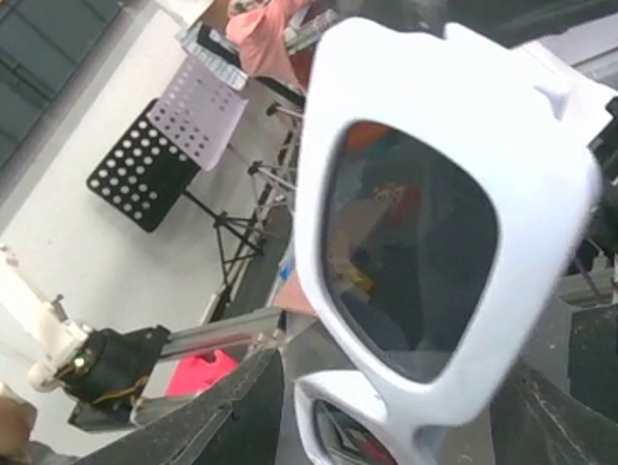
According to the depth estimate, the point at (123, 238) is 2.43 m from the camera.
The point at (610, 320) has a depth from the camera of 0.53 m.
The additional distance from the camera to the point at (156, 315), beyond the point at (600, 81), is 1.74 m.
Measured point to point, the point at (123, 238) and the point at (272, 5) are 1.30 m apart.
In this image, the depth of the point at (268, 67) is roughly 1.46 m.
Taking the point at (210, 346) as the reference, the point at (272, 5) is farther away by 0.44 m.
